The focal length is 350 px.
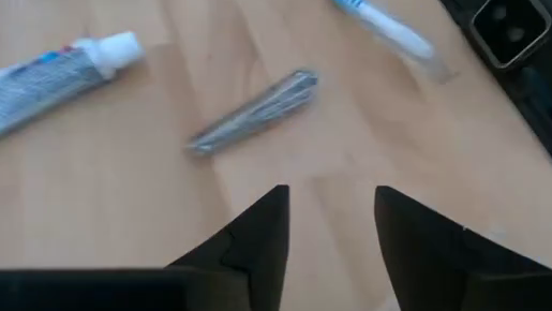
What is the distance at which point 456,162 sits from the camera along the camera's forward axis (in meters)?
0.20

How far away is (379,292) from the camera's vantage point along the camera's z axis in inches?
6.70

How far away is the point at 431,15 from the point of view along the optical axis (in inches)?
9.75

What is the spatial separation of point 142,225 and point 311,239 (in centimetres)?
8.5

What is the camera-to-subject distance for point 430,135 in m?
0.21

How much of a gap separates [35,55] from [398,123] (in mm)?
223

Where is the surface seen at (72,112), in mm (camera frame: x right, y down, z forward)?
(-113, -24, 201)

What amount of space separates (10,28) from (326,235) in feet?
0.75

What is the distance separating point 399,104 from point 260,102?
88mm

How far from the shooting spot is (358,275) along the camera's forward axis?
0.17 meters

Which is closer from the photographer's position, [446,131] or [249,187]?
[249,187]

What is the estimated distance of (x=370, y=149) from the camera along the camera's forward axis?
7.92 inches

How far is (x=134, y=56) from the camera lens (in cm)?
20.4

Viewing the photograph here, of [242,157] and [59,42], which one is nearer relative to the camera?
[242,157]

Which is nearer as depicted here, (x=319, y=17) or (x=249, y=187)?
(x=249, y=187)

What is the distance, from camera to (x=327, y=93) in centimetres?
21.5

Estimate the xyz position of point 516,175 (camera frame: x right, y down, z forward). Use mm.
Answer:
(146, 12, 199)

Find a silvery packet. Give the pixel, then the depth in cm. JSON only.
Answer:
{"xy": [254, 112], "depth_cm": 19.8}
